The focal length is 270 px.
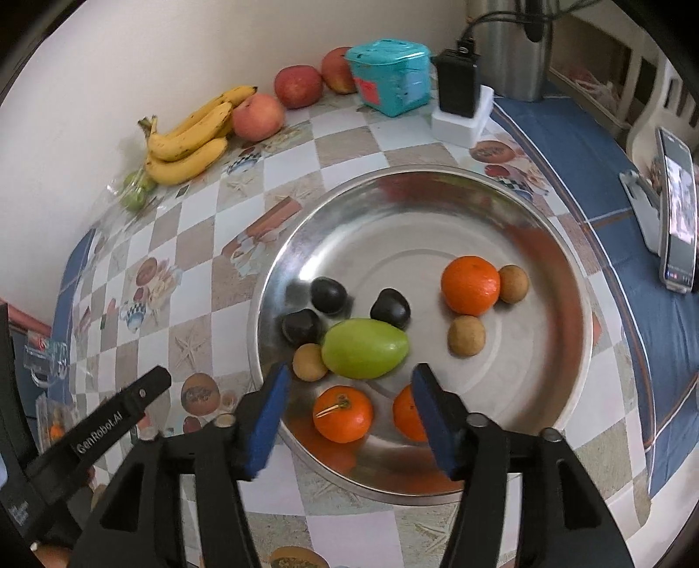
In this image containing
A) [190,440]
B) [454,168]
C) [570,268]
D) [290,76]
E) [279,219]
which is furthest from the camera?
[290,76]

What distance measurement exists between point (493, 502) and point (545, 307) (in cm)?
16.3

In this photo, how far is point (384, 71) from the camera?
0.207 m

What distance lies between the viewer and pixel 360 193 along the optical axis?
0.662 ft

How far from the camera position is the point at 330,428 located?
146mm

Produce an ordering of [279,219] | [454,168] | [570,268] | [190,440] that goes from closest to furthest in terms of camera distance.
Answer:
[190,440]
[570,268]
[454,168]
[279,219]

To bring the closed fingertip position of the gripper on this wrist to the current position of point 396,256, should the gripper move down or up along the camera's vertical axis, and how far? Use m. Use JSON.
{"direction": "up", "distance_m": 0.071}

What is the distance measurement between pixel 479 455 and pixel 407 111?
349mm

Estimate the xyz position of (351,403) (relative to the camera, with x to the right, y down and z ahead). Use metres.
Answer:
(0.002, 0.061, 0.150)

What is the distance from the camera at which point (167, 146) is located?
28.5 cm

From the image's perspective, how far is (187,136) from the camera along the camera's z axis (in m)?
0.280

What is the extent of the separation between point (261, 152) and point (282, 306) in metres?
0.231

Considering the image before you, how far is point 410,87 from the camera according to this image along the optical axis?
22.9cm

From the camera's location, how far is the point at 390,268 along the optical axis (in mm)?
204

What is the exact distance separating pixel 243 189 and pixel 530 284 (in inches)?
12.06

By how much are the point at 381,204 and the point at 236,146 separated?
0.921 feet

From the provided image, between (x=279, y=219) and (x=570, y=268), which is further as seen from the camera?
(x=279, y=219)

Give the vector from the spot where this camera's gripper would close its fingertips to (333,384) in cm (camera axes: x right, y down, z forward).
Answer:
(-1.2, 2.3, 5.5)

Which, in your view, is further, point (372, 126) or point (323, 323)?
point (372, 126)

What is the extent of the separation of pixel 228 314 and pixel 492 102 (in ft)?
1.304

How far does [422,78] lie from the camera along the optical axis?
0.224 metres

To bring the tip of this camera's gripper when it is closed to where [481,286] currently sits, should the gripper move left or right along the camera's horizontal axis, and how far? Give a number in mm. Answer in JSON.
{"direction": "right", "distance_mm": 79}

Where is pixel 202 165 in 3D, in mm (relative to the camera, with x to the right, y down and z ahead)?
(-212, -197, 314)

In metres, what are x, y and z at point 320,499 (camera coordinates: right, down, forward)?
(-0.021, 0.146, 0.156)

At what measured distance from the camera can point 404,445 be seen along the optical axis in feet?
0.518

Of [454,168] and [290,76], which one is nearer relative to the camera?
[454,168]

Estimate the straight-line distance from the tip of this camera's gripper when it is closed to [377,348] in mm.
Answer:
29
